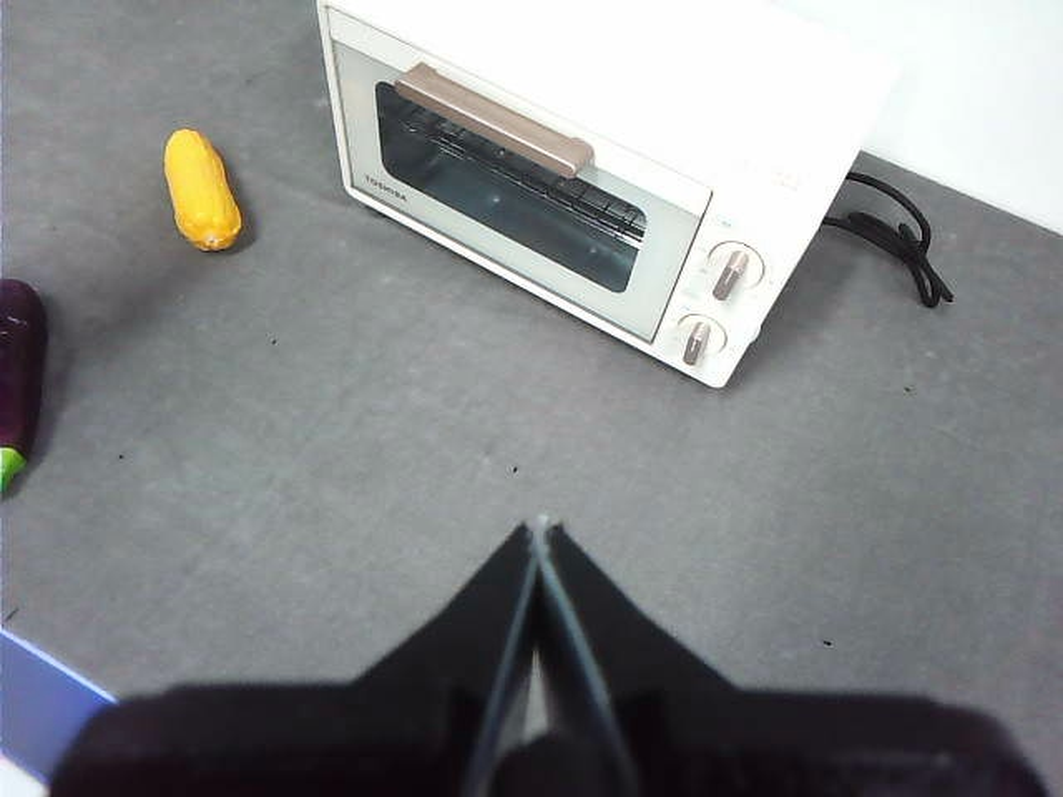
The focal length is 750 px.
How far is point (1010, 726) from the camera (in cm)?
50.3
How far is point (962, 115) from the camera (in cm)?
74.0
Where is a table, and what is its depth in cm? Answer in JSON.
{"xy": [366, 449], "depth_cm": 55.1}
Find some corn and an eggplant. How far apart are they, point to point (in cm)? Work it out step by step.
Corn: pixel (201, 188), depth: about 61.6 cm
Eggplant: pixel (20, 374), depth: about 51.7 cm
Gap across the image: about 17.5 cm
Depth gap = 61.6 - 51.7 = 9.9 cm
Straight-line distance = sqrt(gap across the image^2 + depth gap^2) = sqrt(17.5^2 + 9.9^2) = 20.1 cm
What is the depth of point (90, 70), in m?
0.726
